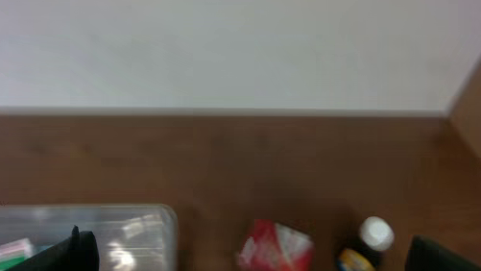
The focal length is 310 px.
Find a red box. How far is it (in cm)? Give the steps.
Location: (275, 257)
Edges: (246, 239), (308, 267)
Size in pixels = √((308 − 246)² + (267 − 239)²) = 68 px
Actual size ≈ 9.2 cm
Distance = focal length × actual size ÷ size in pixels = 310 × 9.2 ÷ 68 = 41.9 cm
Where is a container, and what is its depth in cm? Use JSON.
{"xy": [133, 229], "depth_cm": 41.2}
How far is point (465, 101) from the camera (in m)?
0.68
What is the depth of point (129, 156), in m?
0.57
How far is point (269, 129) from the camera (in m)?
0.65
